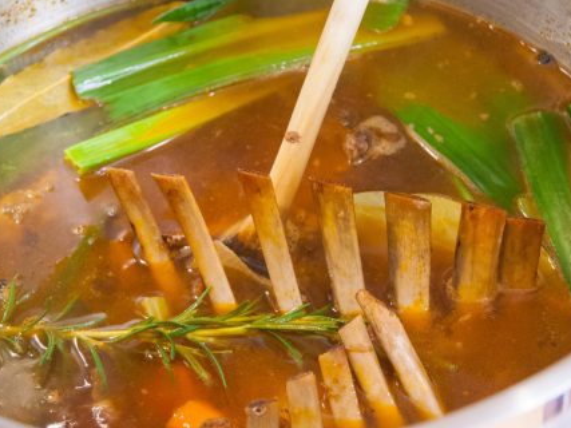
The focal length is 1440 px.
**Question:** How distant is the leek near <210, 104> from the carrot piece near <190, 423>?
**Answer:** 168 mm

**Question:** depth of the carrot piece near <190, 423>
**Answer:** 459 mm

**Question:** Q: distance between the rosemary leaf near <98, 364> and the rosemary sprig near <155, 333>?
**Answer:** 25 mm

**Question:** Which of the bay leaf near <55, 80> or the rosemary sprig near <155, 333> is the shorter distance from the camera?
**Answer:** the rosemary sprig

**Question:** How far back from the lens is the rosemary leaf near <98, 364>?
**Answer:** 462 mm

**Question:** If you stretched a string from the surface at <458, 304> straight to the bay leaf near <55, 80>, how long would it be?
**Answer:** 214 mm

**Question:** How far is the leek near <210, 104> from where the picture was taken?
**Answer:** 584 mm

**Question:** Hey, which is nearer the camera, the surface at <458, 304> or the surface at <26, 126>?
**Answer:** the surface at <458, 304>

